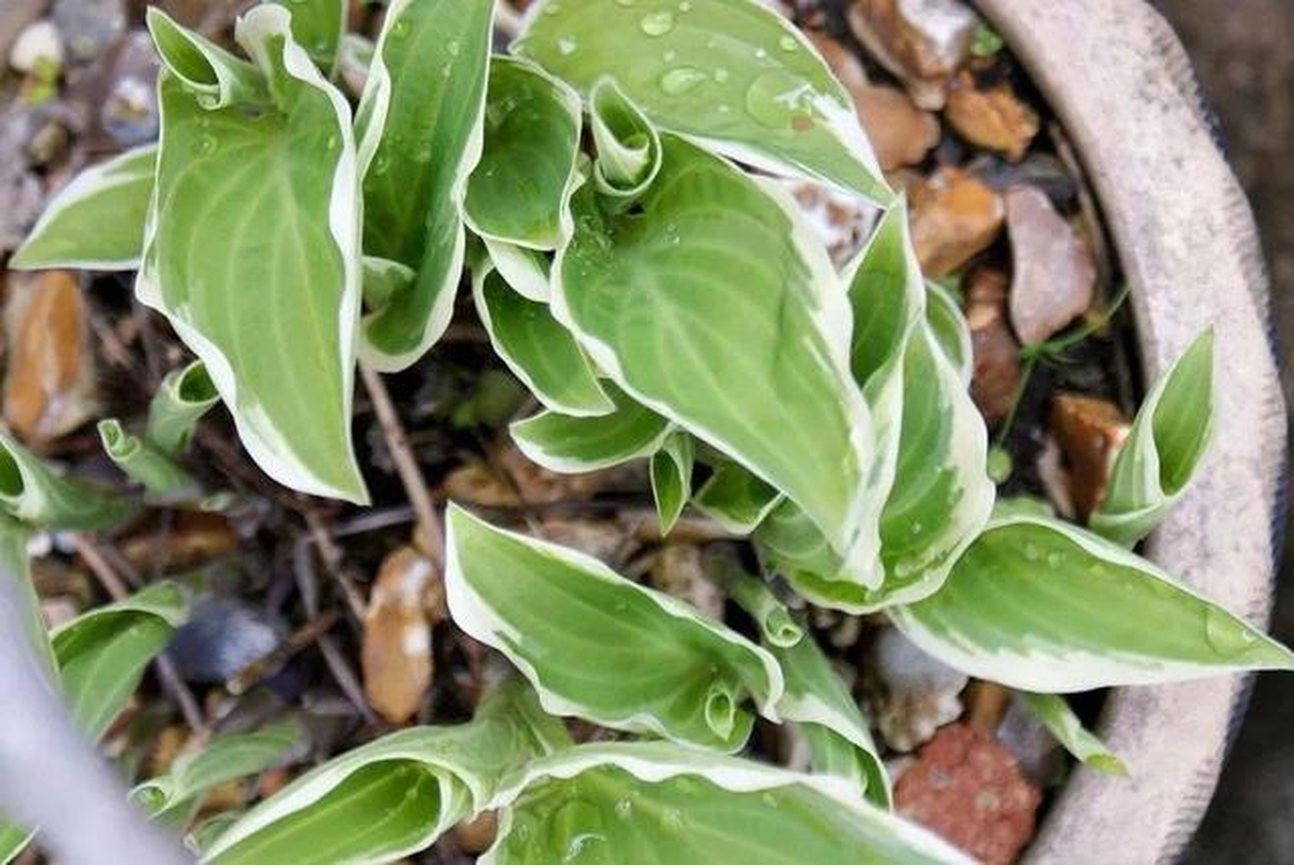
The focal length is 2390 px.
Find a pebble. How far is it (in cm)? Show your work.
Pixel: (1046, 267)
Edges: (1032, 186), (1054, 334)
Apparent span = sqrt((1054 - 1032)^2 + (334 - 186)^2) = 150 px
Real span: about 3.2 cm
Distance = focal length * real span / apparent span = 2390 * 3.2 / 150 = 51.0 cm
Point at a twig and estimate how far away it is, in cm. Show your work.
Pixel: (407, 467)
Edges: (362, 364), (443, 568)
Apparent span = sqrt((443 - 362)^2 + (568 - 364)^2) = 219 px
Real span: about 4.6 cm
Distance = focal length * real span / apparent span = 2390 * 4.6 / 219 = 50.2 cm
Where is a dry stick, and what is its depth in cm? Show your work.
Pixel: (160, 659)
Edges: (79, 534), (207, 734)
Apparent span = sqrt((207 - 79)^2 + (734 - 534)^2) = 237 px
Real span: about 5.0 cm
Distance = focal length * real span / apparent span = 2390 * 5.0 / 237 = 50.4 cm
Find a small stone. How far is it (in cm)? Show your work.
Pixel: (399, 635)
Edges: (391, 722), (409, 548)
Apparent span = sqrt((409 - 391)^2 + (722 - 548)^2) = 175 px
Real span: about 3.7 cm
Distance = focal length * real span / apparent span = 2390 * 3.7 / 175 = 50.5 cm
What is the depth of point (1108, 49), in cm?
50.2
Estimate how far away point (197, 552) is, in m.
0.514
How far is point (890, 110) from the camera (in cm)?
52.0
